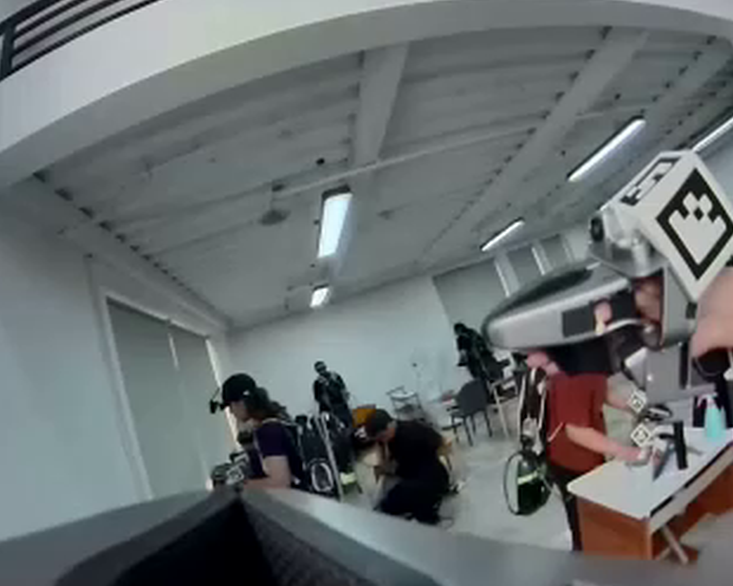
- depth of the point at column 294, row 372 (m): 4.75
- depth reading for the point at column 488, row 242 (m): 5.51
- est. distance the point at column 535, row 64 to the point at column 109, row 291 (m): 3.49
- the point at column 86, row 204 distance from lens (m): 1.69
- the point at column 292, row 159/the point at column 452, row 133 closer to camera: point at column 292, row 159
